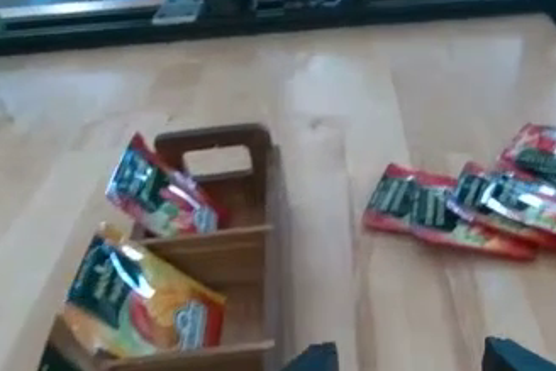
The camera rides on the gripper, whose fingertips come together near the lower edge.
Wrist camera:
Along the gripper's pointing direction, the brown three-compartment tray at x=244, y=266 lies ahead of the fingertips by 17.5 centimeters.
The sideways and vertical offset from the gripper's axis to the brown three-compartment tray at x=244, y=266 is 6.8 centimeters left and 4.8 centimeters down.
